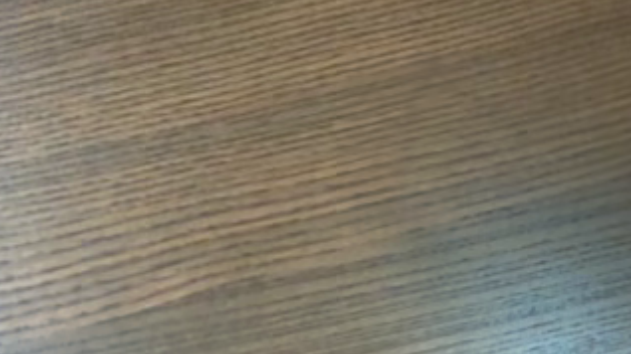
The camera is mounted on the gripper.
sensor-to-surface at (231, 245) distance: 20 centimeters
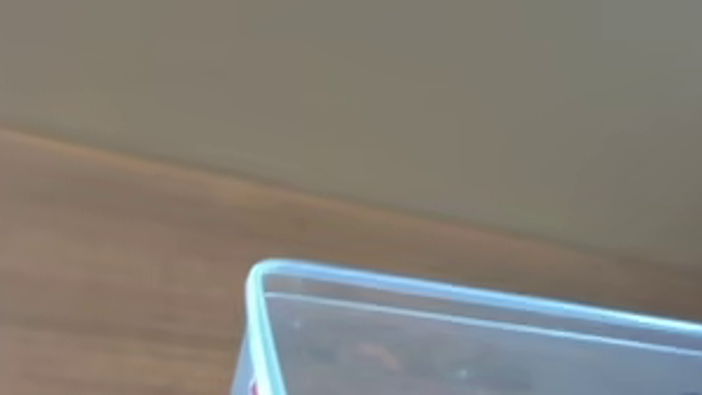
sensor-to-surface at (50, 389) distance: 36 centimeters
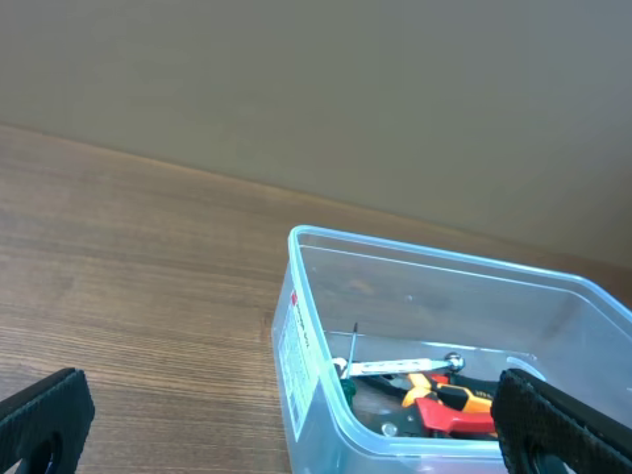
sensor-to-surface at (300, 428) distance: 25 centimeters
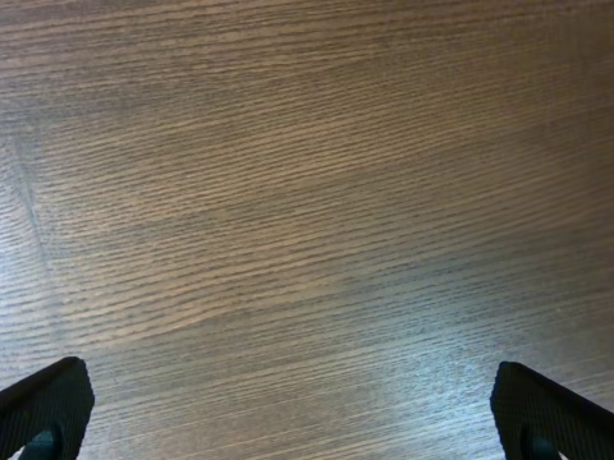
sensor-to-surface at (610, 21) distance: 22 centimeters
